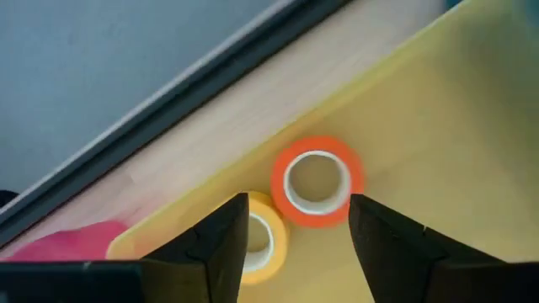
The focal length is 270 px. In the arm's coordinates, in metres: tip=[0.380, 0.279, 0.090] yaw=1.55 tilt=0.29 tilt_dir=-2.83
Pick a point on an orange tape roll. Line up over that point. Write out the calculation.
Orange tape roll: pixel (321, 214)
Going straight down, the gripper lands at: (298, 170)
Gap right in the picture ≈ 0.016 m
Gap up in the picture ≈ -0.025 m
Picture right, in the arm's axes = (cos(yaw), sin(yaw)) = (cos(1.55), sin(1.55)) = (0.021, 1.000)
Picture up, in the arm's axes = (-sin(yaw), cos(yaw)) = (-1.000, 0.021)
Move = gap right × picture right + gap up × picture up = 0.016 × (0.021, 1.000) + (-0.025) × (-1.000, 0.021) = (0.025, 0.015) m
Target = tip + move = (0.380, 0.279) + (0.025, 0.015) = (0.405, 0.294) m
Length of the move = √(0.025² + 0.015²) = 0.029 m
Lined up to begin with (within 0.02 m)? 0.029 ≥ 0.02, so no
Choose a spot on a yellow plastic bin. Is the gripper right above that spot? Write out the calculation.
Yellow plastic bin: pixel (434, 114)
Going straight down, the gripper lands at: (298, 170)
Gap right in the picture ≈ 0.091 m
Gap up in the picture ≈ 0.040 m
Picture right, in the arm's axes = (cos(yaw), sin(yaw)) = (cos(1.55), sin(1.55)) = (0.021, 1.000)
Picture up, in the arm's axes = (-sin(yaw), cos(yaw)) = (-1.000, 0.021)
Move = gap right × picture right + gap up × picture up = 0.091 × (0.021, 1.000) + 0.040 × (-1.000, 0.021) = (-0.038, 0.092) m
Target = tip + move = (0.380, 0.279) + (-0.038, 0.092) = (0.342, 0.371) m
Length of the move = √((-0.038)² + 0.092²) = 0.100 m
Lined up (within 0.02 m)? 0.100 ≥ 0.02, so no
